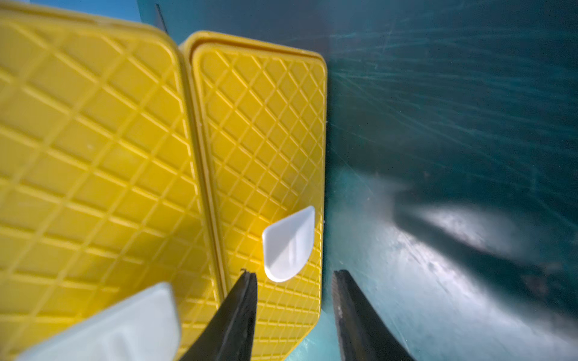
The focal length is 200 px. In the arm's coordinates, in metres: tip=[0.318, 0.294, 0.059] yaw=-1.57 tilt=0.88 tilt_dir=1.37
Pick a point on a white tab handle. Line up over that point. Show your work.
White tab handle: at (289, 244)
Spot straight below the gripper: (357, 245)
Gap right in the image ≈ -0.013 m
Gap up in the image ≈ 0.013 m
Image right, in the arm's axes = (cos(yaw), sin(yaw)) = (cos(-1.57), sin(-1.57)) = (0.001, -1.000)
Image up, in the arm's axes = (-sin(yaw), cos(yaw)) = (1.000, 0.001)
Move = gap right × image right + gap up × image up = -0.013 × (0.001, -1.000) + 0.013 × (1.000, 0.001) = (0.013, 0.013) m
Goal = tip + move = (0.318, 0.294) + (0.013, 0.013) = (0.331, 0.307) m
Distance to move = √(0.013² + 0.013²) = 0.018 m
Lined up before the move (within 0.02 m)? 0.018 < 0.02, so yes
